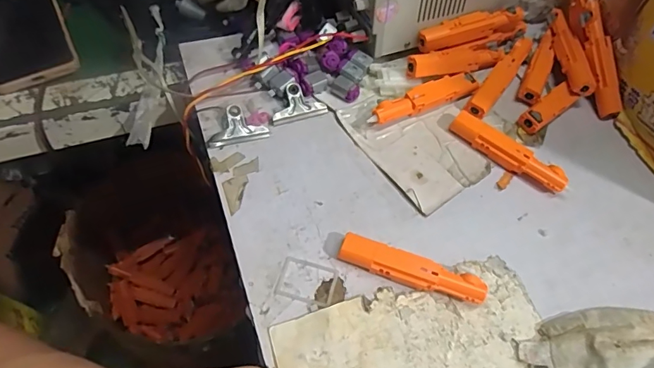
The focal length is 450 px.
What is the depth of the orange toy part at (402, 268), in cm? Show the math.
Endpoints: (339, 244), (486, 297)
True span ≈ 12.7 cm
Apparent span = √((486 - 339)² + (297 - 244)²) = 156 px
Depth = focal length · true span / apparent span = 450 · 12.7 / 156 = 36.6 cm
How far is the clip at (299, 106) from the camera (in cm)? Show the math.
Endpoints: (271, 120), (327, 106)
True span ≈ 5.6 cm
Apparent span = √((327 - 271)² + (120 - 106)²) = 58 px
Depth = focal length · true span / apparent span = 450 · 5.6 / 58 = 43.4 cm
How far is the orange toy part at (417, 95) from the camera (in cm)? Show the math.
Endpoints: (369, 119), (475, 79)
True span ≈ 11.5 cm
Apparent span = √((475 - 369)² + (119 - 79)²) = 113 px
Depth = focal length · true span / apparent span = 450 · 11.5 / 113 = 45.8 cm
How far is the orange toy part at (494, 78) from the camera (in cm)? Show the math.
Endpoints: (530, 38), (472, 114)
True span ≈ 10.2 cm
Apparent span = √((530 - 472)² + (114 - 38)²) = 96 px
Depth = focal length · true span / apparent span = 450 · 10.2 / 96 = 47.8 cm
